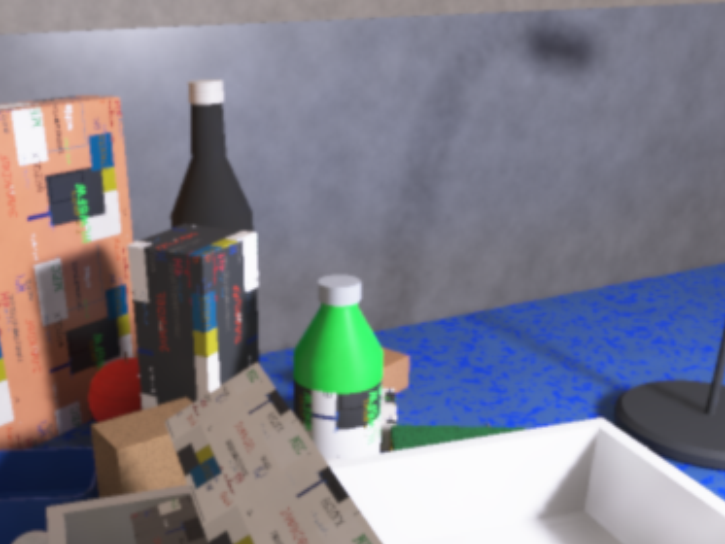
As the crow flies, the tray at pixel (18, 482) to pixel (280, 430) is 35.5 cm.
From where the picture was taken, the tray at pixel (18, 482) is about 60.6 cm away.
The camera is separated from pixel (562, 179) by 132.7 cm.
The estimated depth of pixel (311, 339) from the camera is 57.6 cm.
Pixel (84, 346) appears at a camera distance of 71.6 cm.
In camera coordinates, pixel (576, 469) has a depth of 60.9 cm.
Pixel (438, 513) lies at roughly 57.4 cm from the camera.
